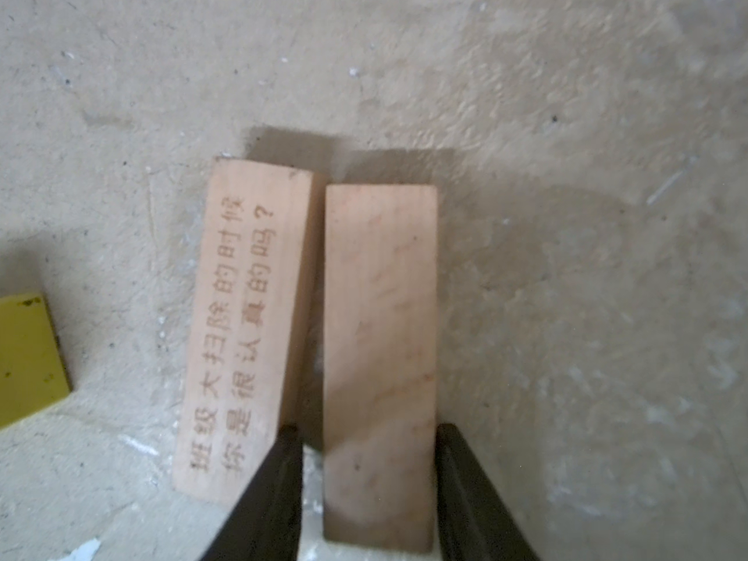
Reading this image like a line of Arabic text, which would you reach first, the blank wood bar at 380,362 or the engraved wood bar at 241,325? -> The blank wood bar
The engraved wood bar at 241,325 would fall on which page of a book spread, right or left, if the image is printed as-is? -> Left
